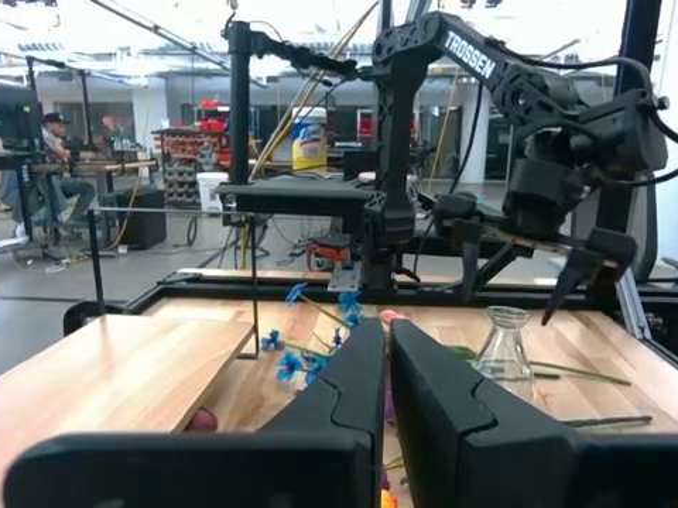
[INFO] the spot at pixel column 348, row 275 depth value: 96.5cm
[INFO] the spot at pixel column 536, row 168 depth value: 42.0cm
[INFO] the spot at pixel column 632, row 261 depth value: 42.6cm
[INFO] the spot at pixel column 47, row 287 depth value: 337.1cm
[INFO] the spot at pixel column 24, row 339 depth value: 257.0cm
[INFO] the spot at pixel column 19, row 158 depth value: 371.9cm
